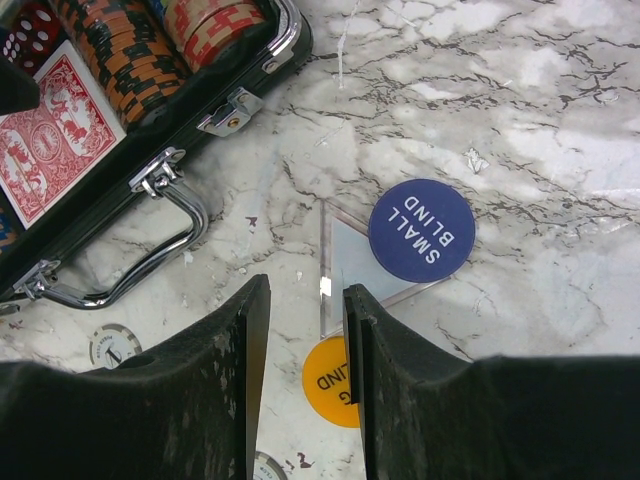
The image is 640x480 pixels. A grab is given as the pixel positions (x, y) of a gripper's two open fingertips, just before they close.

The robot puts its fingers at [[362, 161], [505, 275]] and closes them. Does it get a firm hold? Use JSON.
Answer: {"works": true}

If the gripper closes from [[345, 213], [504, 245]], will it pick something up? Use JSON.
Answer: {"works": true}

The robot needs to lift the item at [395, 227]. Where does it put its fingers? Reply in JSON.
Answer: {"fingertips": [[356, 196], [491, 265]]}

